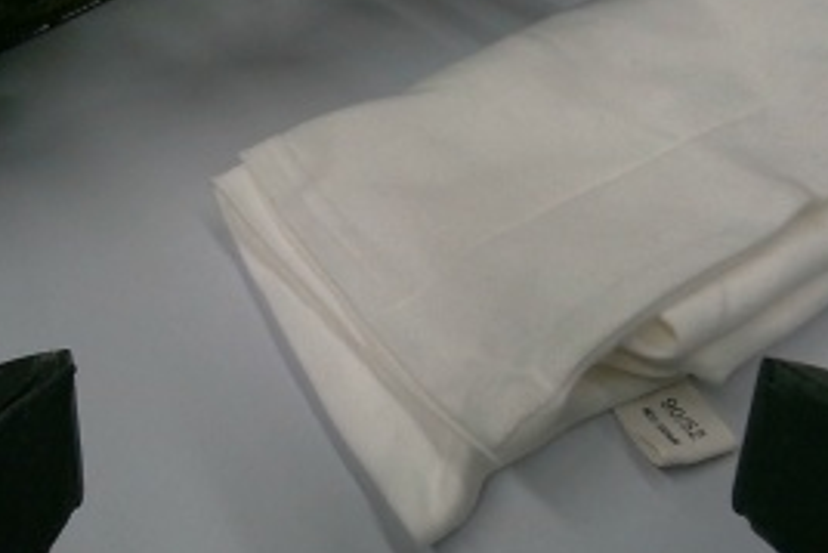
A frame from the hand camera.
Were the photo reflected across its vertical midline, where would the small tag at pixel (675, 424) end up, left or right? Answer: left
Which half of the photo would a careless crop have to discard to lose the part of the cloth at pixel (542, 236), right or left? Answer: right
